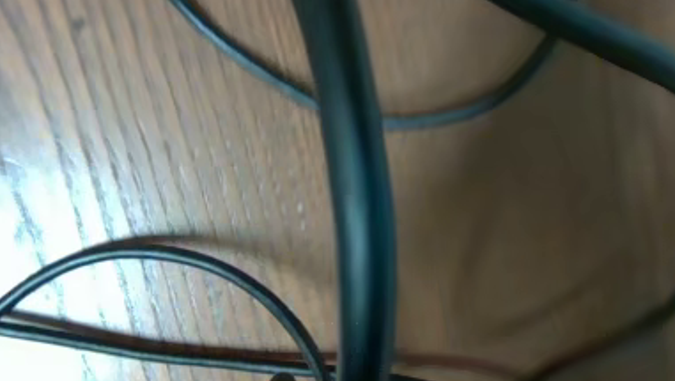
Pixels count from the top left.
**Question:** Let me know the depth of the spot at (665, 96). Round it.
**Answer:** 21 centimeters.

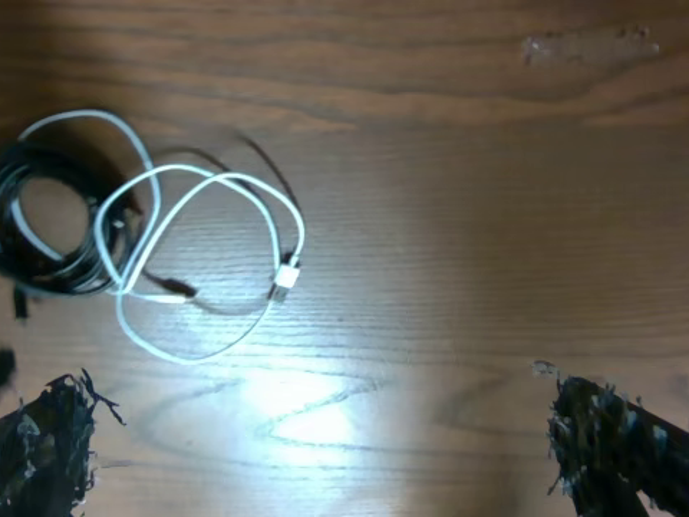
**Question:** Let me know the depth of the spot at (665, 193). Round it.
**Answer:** 32 centimeters.

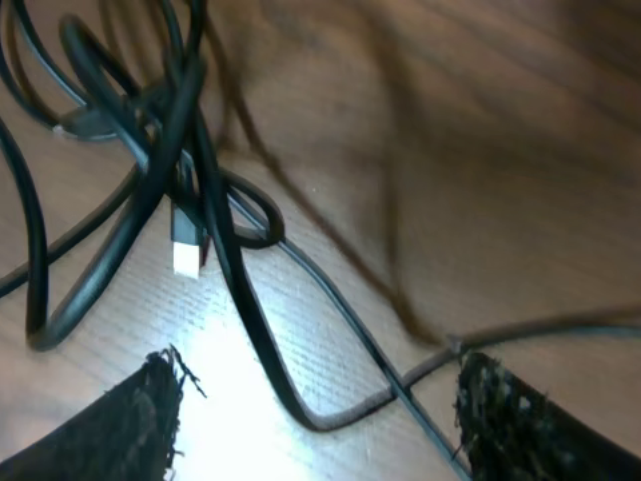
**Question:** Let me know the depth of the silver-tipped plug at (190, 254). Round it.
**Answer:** 19 centimeters.

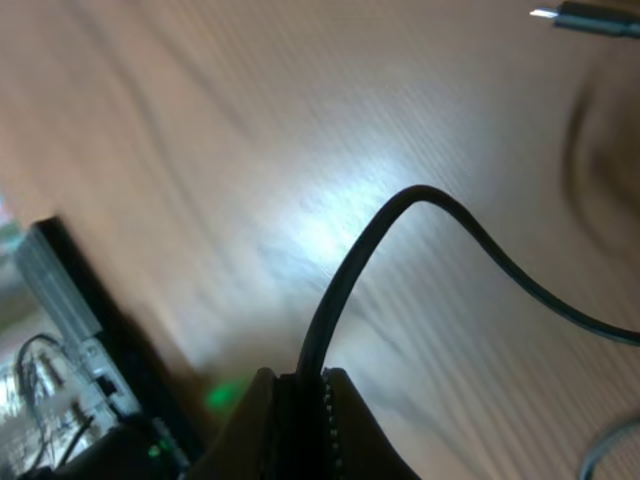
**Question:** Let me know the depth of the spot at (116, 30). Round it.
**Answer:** 26 centimeters.

